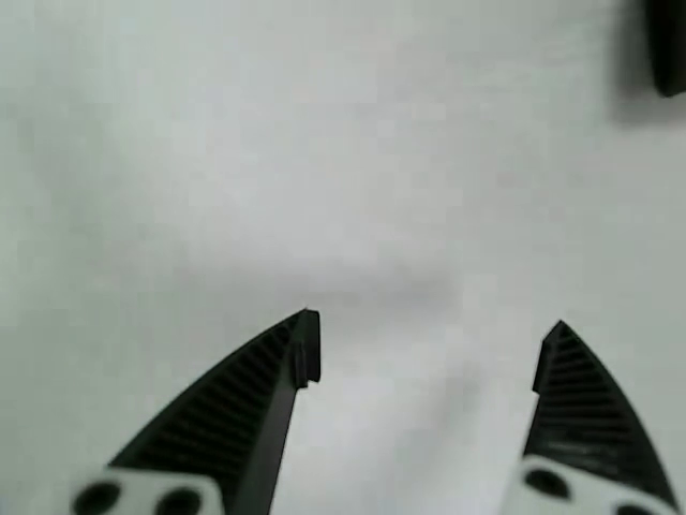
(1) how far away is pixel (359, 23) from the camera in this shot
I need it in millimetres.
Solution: 156 millimetres
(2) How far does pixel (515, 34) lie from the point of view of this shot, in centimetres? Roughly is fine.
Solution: 15 centimetres
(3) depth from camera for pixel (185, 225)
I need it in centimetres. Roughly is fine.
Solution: 17 centimetres
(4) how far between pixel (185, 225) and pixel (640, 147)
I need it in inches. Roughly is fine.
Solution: 6 inches
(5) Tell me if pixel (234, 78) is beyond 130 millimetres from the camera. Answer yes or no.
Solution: Yes
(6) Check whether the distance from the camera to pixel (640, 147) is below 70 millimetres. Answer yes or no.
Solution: No
